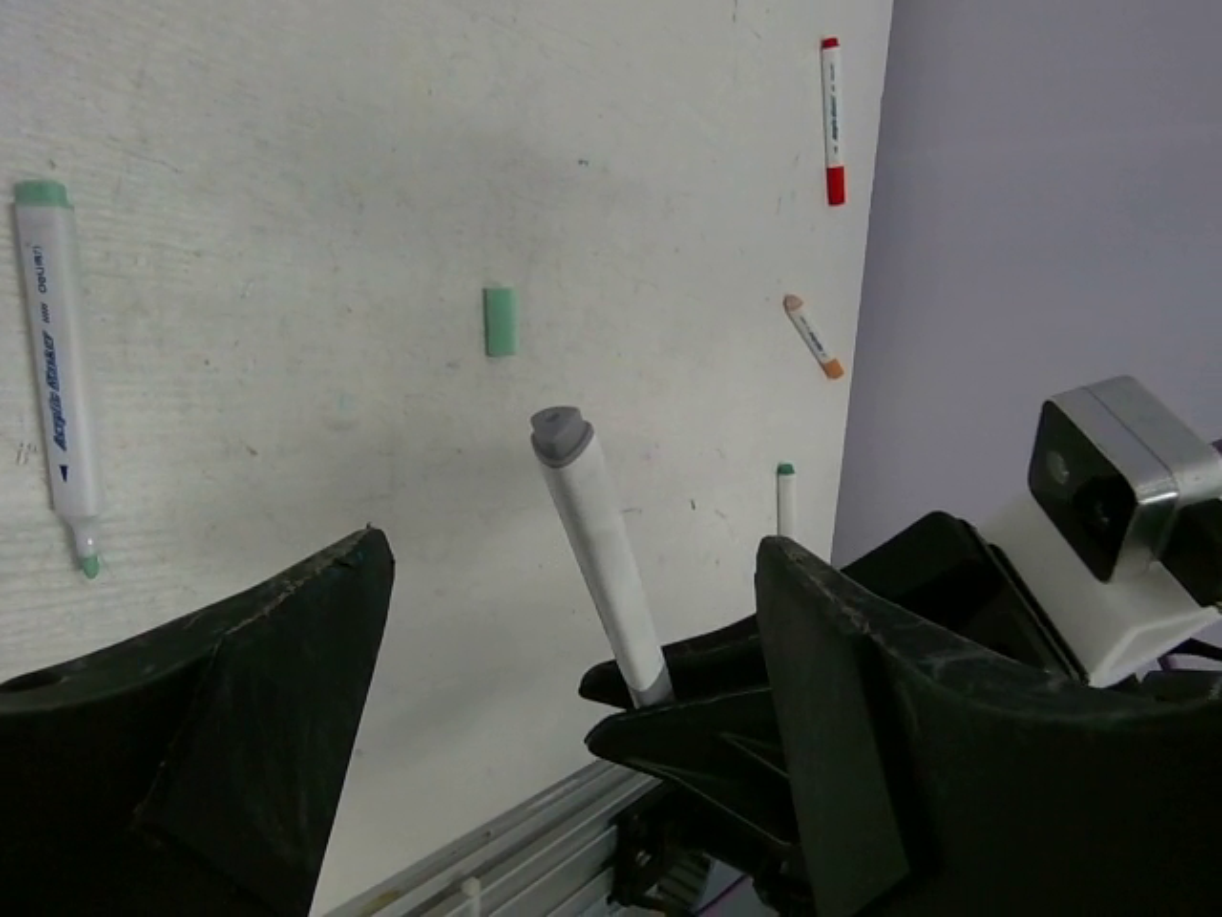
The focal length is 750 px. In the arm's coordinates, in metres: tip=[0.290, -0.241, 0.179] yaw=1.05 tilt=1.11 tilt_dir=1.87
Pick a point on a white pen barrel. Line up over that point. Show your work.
White pen barrel: pixel (575, 469)
Going straight down, the gripper lands at: (183, 465)
Error right in the picture ≈ 0.000 m
Error up in the picture ≈ 0.017 m
Picture right, in the arm's axes = (cos(yaw), sin(yaw)) = (cos(1.05), sin(1.05)) = (0.498, 0.867)
Picture up, in the arm's axes = (-sin(yaw), cos(yaw)) = (-0.867, 0.498)
Move = error right × picture right + error up × picture up = 0.000 × (0.498, 0.867) + 0.017 × (-0.867, 0.498) = (-0.015, 0.008) m
Target = tip + move = (0.290, -0.241) + (-0.015, 0.008) = (0.275, -0.233) m
Distance to move = √((-0.015)² + 0.008²) = 0.017 m
Already lined up (within 0.02 m)? 0.017 < 0.02, so yes
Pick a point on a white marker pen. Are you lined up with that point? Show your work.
White marker pen: pixel (44, 211)
Going straight down, the gripper lands at: (183, 465)
Error right in the picture ≈ -0.035 m
Error up in the picture ≈ 0.075 m
Picture right, in the arm's axes = (cos(yaw), sin(yaw)) = (cos(1.05), sin(1.05)) = (0.498, 0.867)
Picture up, in the arm's axes = (-sin(yaw), cos(yaw)) = (-0.867, 0.498)
Move = error right × picture right + error up × picture up = -0.035 × (0.498, 0.867) + 0.075 × (-0.867, 0.498) = (-0.082, 0.007) m
Target = tip + move = (0.290, -0.241) + (-0.082, 0.007) = (0.208, -0.234) m
Distance to move = √((-0.082)² + 0.007²) = 0.082 m
Lined up (within 0.02 m)? 0.082 ≥ 0.02, so no
